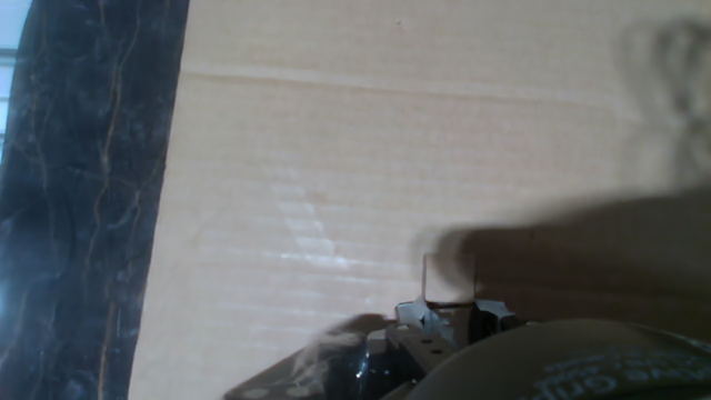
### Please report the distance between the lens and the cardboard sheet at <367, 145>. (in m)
Roughly 0.234 metres.

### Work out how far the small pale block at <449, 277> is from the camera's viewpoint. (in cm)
Approximately 22.3 centimetres.

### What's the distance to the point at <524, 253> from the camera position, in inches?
About 8.8 inches from the camera.

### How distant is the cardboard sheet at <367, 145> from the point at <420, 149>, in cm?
2.5 centimetres

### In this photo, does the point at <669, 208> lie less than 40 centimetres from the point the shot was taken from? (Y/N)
Y.

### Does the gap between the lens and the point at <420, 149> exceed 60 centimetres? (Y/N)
N.

